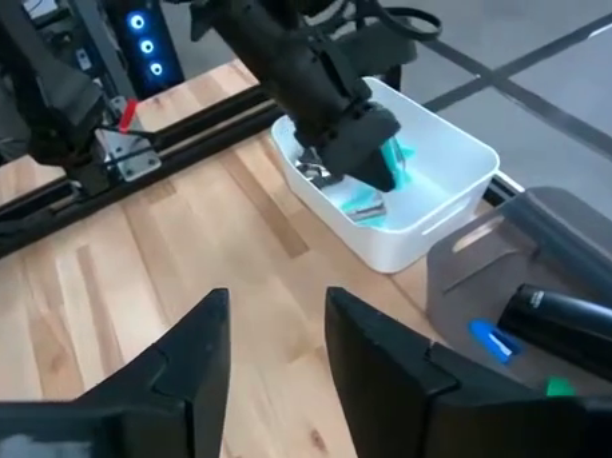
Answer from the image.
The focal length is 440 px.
Is the black stapler @ (581,327) positioned less than 60cm from the arm's fingertips? True or false? True
